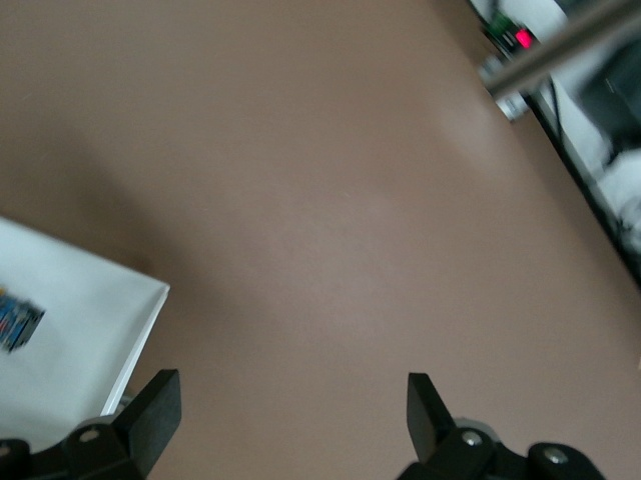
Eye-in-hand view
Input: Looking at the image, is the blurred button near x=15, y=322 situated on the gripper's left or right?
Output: left
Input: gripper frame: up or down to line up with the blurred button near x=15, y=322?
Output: down
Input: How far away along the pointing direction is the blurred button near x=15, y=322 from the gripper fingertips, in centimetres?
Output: 15.9 centimetres
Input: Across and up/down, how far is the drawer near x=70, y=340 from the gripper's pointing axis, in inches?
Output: 8.5 inches to the left; 2.0 inches down
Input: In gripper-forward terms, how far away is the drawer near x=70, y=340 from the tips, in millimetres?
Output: 181 millimetres
